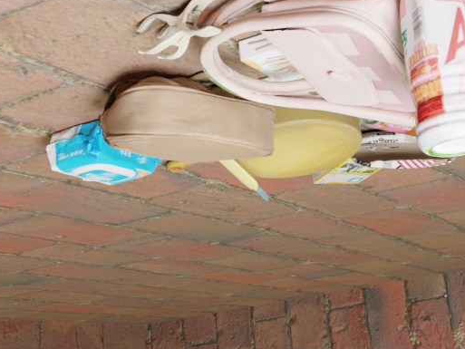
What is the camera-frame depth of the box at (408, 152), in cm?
126.9
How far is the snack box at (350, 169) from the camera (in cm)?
138.6
